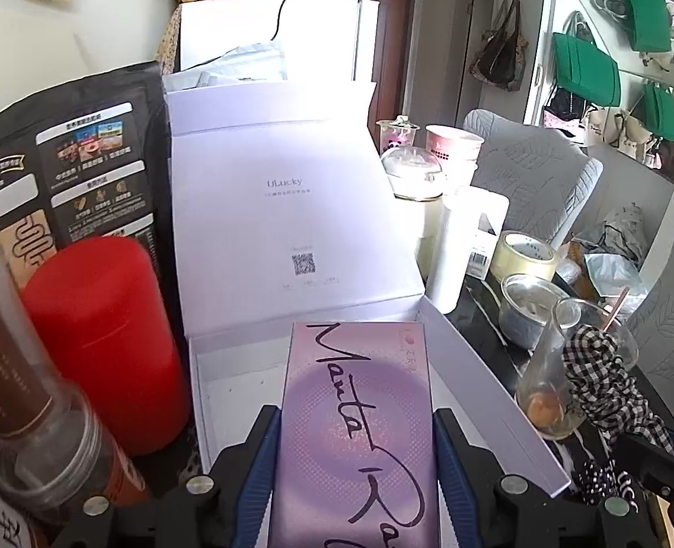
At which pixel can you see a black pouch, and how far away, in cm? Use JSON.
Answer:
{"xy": [58, 169], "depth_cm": 21.8}

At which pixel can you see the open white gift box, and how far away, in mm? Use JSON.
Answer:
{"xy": [236, 369], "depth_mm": 313}

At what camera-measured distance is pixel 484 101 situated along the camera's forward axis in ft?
7.14

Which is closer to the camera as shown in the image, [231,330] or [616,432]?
[616,432]

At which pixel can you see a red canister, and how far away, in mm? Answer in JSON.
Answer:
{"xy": [98, 334], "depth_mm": 177}

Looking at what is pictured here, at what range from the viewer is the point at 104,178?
0.25 m

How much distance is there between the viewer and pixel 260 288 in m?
0.31

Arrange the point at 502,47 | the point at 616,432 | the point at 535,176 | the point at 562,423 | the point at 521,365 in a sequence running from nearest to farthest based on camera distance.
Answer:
the point at 616,432, the point at 562,423, the point at 521,365, the point at 535,176, the point at 502,47

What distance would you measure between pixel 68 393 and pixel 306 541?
0.16 metres

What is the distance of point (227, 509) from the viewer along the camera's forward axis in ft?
0.22

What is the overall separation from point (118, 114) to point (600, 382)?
1.229 ft

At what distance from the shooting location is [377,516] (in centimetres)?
8.5

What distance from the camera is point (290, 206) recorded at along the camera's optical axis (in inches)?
13.56

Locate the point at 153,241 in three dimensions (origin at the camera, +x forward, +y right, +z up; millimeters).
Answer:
(302, -166, 33)

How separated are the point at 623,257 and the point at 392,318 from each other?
6.035ft

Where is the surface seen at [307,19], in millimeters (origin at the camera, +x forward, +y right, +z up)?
(768, -81, 659)

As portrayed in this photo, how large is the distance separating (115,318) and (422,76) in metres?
3.63

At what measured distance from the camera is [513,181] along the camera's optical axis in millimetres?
711

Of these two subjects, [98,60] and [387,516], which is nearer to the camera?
[387,516]

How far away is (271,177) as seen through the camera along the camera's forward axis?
1.158 ft
